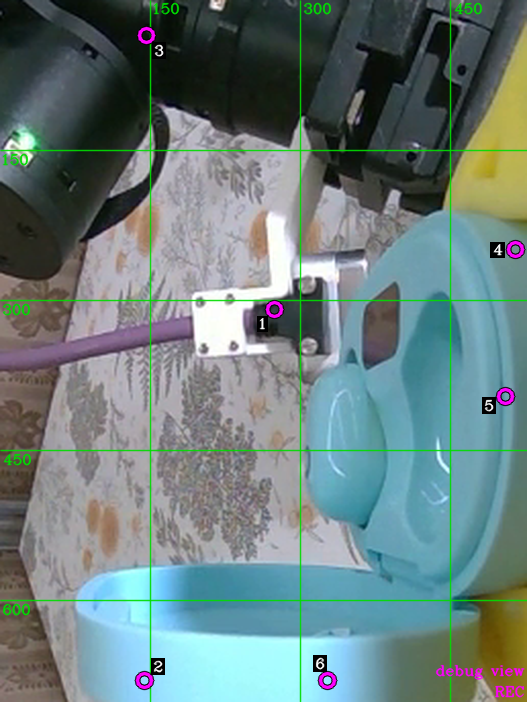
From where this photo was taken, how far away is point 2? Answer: It's roughly 6.8 cm from the lens.
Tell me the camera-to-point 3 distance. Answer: Point 3 sits about 24.2 cm away.
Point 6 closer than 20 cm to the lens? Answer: yes
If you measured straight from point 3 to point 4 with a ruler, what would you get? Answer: Roughly 19.7 cm.
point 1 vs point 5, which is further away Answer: Point 1 is farther.
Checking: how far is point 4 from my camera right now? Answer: 7.4 cm.
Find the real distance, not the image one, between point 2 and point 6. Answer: Close to 1.6 cm.
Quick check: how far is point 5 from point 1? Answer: About 17.3 cm, straight-line.
